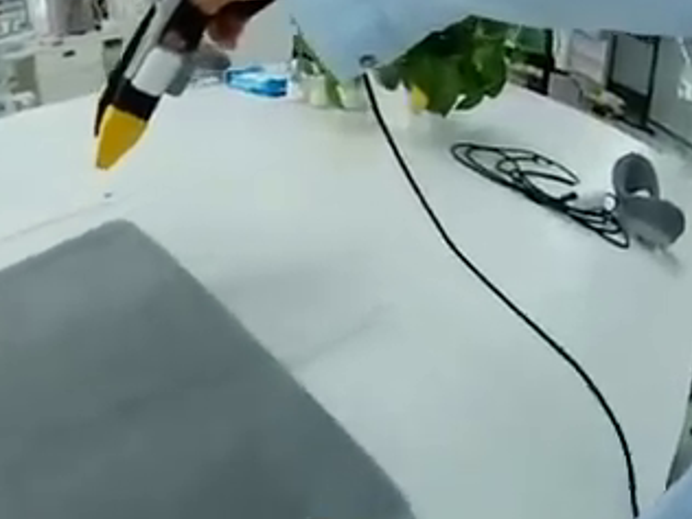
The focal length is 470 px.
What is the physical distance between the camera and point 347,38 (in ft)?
0.741

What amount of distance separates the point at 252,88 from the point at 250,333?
76.5 cm

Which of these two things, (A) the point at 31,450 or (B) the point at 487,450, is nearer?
(A) the point at 31,450

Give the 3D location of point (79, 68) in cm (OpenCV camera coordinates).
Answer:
(-144.0, -118.2, 224.2)

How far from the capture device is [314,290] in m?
0.371

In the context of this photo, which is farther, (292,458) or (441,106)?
(441,106)

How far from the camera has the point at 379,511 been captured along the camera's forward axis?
0.216 m

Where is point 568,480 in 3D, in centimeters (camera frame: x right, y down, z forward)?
(15.6, 12.9, 25.4)

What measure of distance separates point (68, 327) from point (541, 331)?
38.1cm

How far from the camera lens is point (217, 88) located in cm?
96.9

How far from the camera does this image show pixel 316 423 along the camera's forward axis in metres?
0.257

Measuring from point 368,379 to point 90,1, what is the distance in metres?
3.701

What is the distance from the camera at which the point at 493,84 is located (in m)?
0.679

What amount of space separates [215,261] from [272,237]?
67mm

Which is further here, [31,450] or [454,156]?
[454,156]

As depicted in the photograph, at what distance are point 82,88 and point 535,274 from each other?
2694 mm

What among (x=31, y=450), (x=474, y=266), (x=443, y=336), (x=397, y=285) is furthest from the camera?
(x=474, y=266)

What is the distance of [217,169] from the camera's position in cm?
55.8

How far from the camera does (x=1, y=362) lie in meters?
0.244

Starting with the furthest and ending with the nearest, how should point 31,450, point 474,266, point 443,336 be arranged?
1. point 474,266
2. point 443,336
3. point 31,450

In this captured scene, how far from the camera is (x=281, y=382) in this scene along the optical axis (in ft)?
0.918

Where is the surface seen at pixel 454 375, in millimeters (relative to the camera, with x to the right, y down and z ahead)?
(79, 77, 315)

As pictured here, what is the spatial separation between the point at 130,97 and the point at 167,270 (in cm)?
15.2
